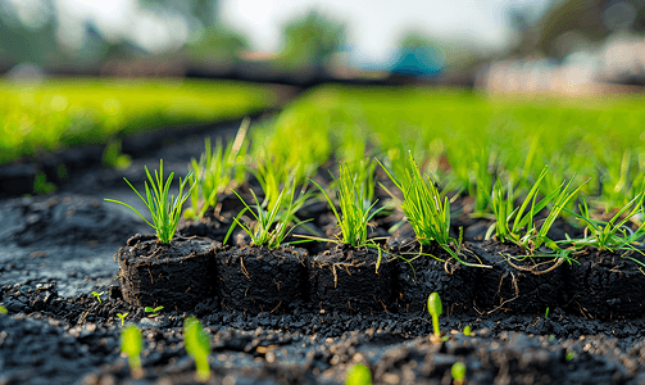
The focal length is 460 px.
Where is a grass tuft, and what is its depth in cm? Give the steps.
Location: (160, 203)
Edges: (159, 161), (168, 243)
Size in the image = sqrt((168 - 159)**2 + (243 - 161)**2) = 82 px
Real size ~ 3.8 cm
Distance = focal length * real size / size in the image = 460 * 3.8 / 82 = 21.3 cm
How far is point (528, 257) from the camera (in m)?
0.206
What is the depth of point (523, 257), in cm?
20.3
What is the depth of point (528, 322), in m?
0.203
